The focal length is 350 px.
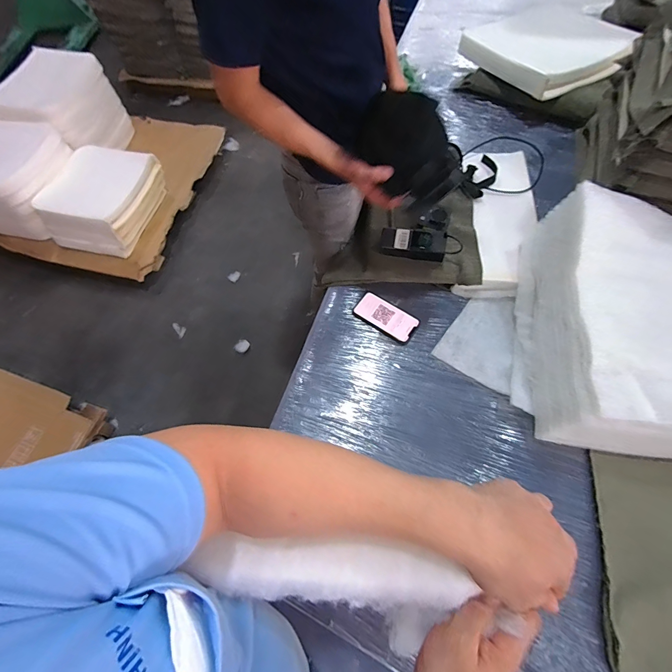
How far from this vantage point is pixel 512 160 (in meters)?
0.967

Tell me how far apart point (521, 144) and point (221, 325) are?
1.393m

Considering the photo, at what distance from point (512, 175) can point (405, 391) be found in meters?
0.664

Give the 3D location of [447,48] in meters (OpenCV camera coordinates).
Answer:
(0.464, -1.195, 1.451)

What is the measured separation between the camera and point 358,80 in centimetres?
62.1

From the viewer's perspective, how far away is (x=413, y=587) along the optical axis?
1.032 feet

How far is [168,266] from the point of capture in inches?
71.49

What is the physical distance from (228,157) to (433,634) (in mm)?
2451

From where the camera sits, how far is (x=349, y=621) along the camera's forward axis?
0.626 metres

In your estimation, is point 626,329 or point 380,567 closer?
point 380,567

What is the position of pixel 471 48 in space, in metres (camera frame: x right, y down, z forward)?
(0.470, -0.997, 1.208)

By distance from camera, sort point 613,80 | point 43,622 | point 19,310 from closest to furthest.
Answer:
point 43,622
point 613,80
point 19,310

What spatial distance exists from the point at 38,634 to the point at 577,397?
0.777m

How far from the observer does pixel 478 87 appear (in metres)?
1.221

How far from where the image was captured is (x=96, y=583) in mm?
179

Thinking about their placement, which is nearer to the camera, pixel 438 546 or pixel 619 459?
pixel 438 546

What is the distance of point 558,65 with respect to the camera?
1322mm

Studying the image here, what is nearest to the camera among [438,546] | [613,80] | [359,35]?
[438,546]

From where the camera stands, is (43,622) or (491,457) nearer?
(43,622)

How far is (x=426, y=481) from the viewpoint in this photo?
1.003ft

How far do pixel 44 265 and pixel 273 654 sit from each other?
2.122m

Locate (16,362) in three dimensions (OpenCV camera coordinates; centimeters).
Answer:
(-160.0, 13.5, 174.6)

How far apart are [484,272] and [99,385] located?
64.84 inches
